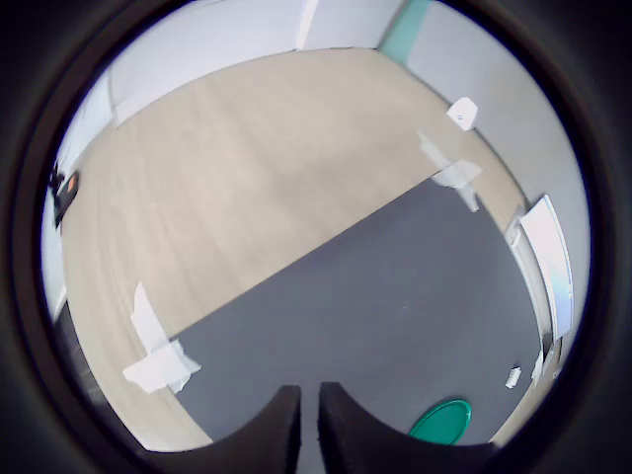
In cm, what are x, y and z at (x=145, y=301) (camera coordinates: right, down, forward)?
(-14.8, 4.9, 18.5)

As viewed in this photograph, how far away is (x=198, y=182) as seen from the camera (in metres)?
0.233

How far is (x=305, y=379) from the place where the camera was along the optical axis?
18.7 cm

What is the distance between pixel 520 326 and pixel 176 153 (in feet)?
1.521

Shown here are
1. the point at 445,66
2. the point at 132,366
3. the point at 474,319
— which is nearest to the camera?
the point at 132,366

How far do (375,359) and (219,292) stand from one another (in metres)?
0.133

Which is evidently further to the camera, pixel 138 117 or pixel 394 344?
pixel 138 117

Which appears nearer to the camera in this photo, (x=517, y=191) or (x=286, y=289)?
(x=286, y=289)

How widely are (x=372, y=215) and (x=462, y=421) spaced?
0.252 meters

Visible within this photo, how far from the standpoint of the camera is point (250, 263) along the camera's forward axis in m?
0.214

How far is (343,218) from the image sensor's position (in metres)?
0.242

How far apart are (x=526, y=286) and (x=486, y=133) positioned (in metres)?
0.248

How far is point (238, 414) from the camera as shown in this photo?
6.53 inches

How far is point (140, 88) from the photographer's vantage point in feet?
0.720

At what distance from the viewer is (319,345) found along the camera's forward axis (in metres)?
0.199

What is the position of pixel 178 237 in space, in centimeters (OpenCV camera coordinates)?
(-12.0, -0.6, 21.1)

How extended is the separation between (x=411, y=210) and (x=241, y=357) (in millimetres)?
202

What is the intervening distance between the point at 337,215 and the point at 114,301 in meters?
0.233

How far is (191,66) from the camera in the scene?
0.862 ft

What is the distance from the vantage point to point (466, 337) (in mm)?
218

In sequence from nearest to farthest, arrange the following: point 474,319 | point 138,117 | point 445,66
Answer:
point 474,319 < point 138,117 < point 445,66

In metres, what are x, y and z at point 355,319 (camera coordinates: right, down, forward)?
(0.028, 0.058, 0.211)

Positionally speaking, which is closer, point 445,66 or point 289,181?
point 289,181
